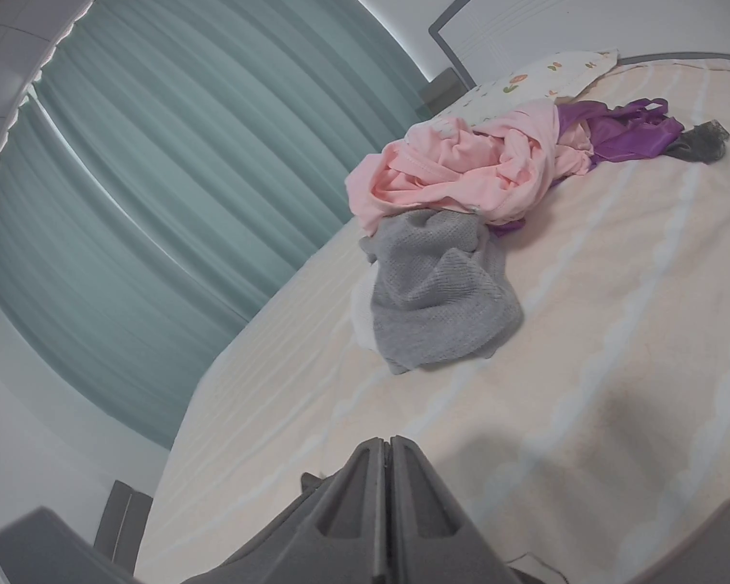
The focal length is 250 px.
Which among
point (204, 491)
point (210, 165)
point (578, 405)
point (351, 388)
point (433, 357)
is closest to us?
point (578, 405)

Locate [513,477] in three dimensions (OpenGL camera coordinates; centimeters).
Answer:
(8.1, -10.1, -10.0)

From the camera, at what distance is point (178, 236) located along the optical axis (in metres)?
1.161

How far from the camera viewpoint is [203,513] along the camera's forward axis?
0.274m

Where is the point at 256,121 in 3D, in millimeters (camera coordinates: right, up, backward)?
(-545, 849, -1060)

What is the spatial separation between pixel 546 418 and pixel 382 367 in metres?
0.161

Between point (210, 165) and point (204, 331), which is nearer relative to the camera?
point (210, 165)

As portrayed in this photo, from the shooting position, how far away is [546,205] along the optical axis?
0.773ft

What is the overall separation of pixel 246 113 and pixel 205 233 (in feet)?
2.127

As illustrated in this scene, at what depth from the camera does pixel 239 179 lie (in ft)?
3.747

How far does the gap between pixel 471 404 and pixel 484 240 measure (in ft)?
0.497

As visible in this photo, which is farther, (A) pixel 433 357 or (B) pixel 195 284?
(B) pixel 195 284

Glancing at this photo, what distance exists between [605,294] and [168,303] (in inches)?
69.71

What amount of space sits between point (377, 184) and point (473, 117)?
23.68 inches

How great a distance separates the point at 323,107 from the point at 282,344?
1.212m

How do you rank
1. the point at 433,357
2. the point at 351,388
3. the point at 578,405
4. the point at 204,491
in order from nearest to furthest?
the point at 578,405 → the point at 433,357 → the point at 351,388 → the point at 204,491

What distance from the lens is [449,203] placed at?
0.661 feet

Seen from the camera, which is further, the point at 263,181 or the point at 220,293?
the point at 220,293

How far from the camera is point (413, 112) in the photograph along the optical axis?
1253mm

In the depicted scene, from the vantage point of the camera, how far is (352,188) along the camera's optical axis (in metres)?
0.253

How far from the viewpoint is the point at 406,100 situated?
1216 mm

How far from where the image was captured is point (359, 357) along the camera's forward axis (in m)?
0.287

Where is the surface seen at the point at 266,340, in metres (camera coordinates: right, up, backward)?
(-0.275, -0.130, -0.658)
